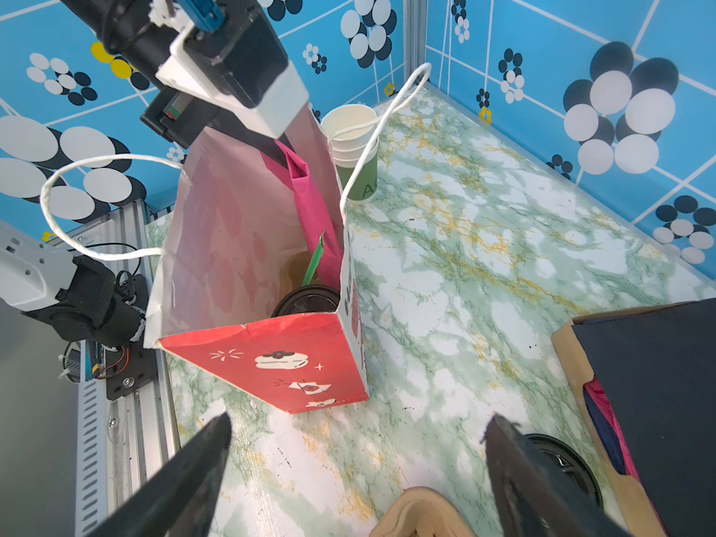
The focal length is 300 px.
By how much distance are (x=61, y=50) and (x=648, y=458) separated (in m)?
0.901

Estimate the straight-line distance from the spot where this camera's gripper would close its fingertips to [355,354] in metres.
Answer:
0.154

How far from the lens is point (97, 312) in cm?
40.0

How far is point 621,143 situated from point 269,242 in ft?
1.780

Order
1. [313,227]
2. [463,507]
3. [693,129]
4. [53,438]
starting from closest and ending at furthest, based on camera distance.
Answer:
1. [313,227]
2. [463,507]
3. [693,129]
4. [53,438]

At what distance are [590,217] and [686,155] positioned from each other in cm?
12.4

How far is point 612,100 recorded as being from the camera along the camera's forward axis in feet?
1.421

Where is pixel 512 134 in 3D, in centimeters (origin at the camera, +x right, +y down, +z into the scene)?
(31.8, -26.1, 61.5)

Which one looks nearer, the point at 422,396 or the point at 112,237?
the point at 422,396

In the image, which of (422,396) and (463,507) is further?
(422,396)

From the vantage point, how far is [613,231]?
1.506 feet

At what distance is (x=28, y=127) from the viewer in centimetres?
50.2

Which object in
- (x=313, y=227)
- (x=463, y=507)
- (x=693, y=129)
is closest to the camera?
(x=313, y=227)

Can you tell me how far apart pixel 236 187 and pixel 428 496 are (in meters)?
0.353

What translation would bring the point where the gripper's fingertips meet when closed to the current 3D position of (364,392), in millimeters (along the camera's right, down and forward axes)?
(10, 86, 254)

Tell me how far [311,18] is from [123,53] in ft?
1.787

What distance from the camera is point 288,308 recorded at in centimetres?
29.1

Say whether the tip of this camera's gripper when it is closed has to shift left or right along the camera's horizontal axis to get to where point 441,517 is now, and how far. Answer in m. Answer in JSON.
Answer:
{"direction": "right", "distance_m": 0.078}

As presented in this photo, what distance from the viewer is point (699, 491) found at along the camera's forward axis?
0.876 feet

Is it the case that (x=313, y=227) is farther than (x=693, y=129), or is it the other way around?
(x=693, y=129)

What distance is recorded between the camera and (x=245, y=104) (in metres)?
0.133

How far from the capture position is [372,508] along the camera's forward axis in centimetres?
33.9

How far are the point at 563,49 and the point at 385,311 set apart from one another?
47.0 cm

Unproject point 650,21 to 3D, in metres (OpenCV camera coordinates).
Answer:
(0.357, -0.285, 0.360)

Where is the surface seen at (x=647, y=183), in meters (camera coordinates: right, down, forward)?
(0.429, -0.119, 0.444)

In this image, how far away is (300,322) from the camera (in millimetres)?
178

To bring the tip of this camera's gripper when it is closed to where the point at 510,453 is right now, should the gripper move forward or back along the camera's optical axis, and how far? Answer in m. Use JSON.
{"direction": "back", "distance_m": 0.017}
